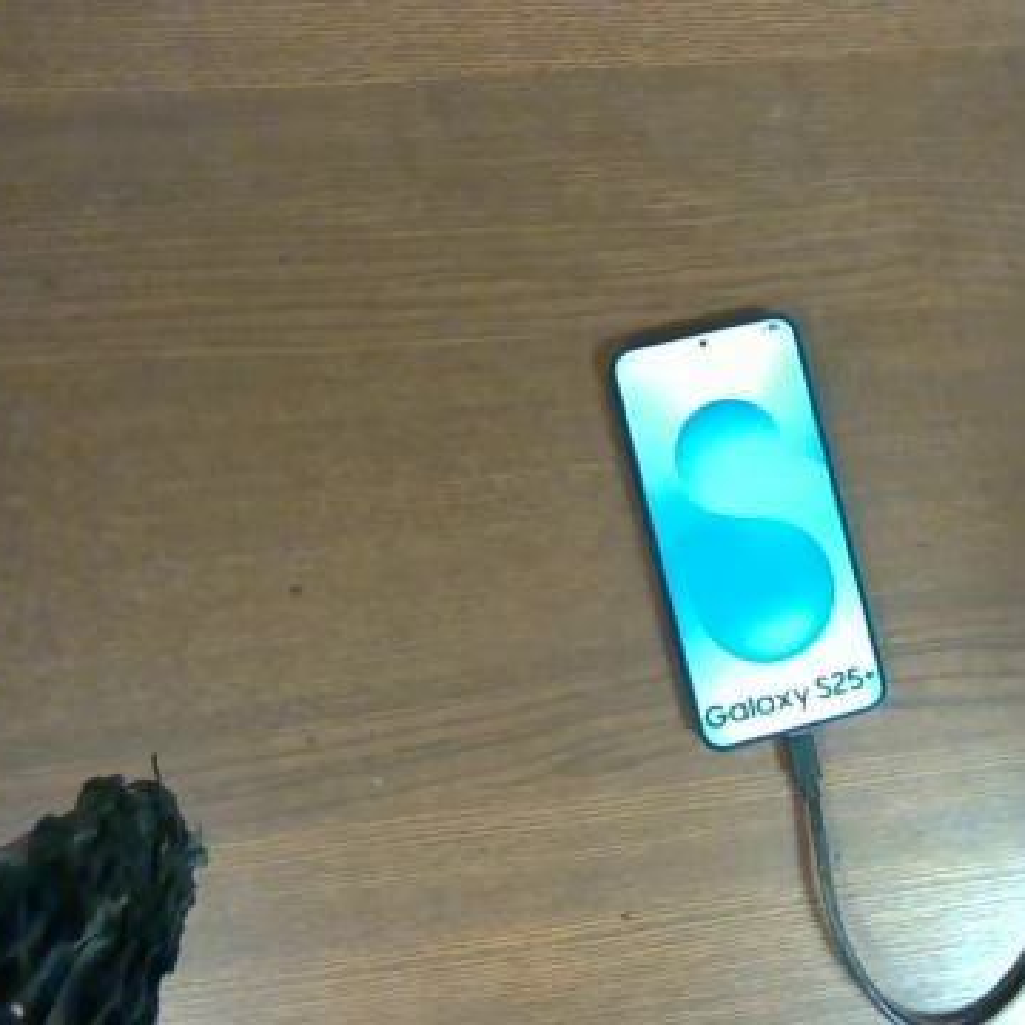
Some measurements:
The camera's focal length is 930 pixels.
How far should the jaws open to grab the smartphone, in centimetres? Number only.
7.5
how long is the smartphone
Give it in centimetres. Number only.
15.8
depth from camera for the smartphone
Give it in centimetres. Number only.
35.8
